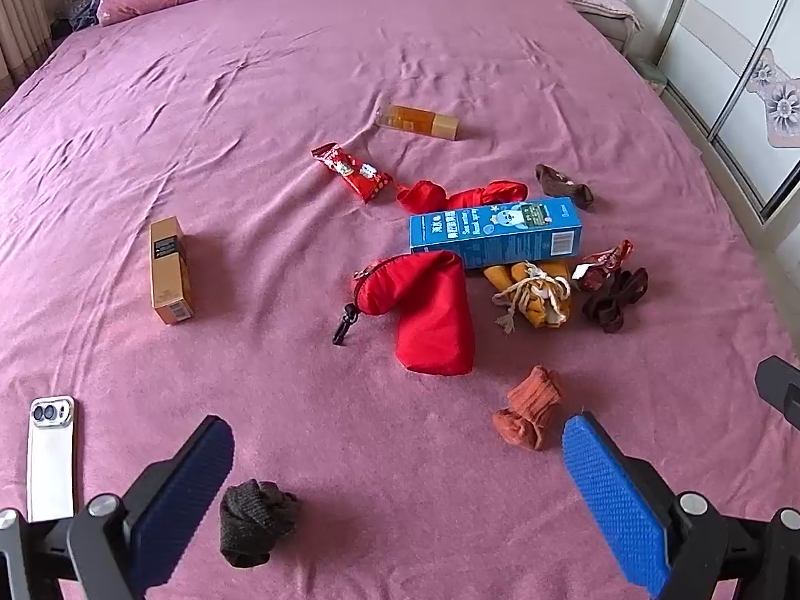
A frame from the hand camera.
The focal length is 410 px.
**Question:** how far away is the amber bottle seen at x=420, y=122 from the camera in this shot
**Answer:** Approximately 55.8 cm.

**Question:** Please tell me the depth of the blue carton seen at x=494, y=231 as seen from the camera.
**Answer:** Estimated at 39.4 cm.

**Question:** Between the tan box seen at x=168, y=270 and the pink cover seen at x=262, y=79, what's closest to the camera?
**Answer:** The tan box.

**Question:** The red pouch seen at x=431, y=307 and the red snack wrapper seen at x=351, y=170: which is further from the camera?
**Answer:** That would be the red snack wrapper.

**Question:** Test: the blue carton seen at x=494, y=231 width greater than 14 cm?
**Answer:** Nope

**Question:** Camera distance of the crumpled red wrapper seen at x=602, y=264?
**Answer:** 41.0 cm or so.

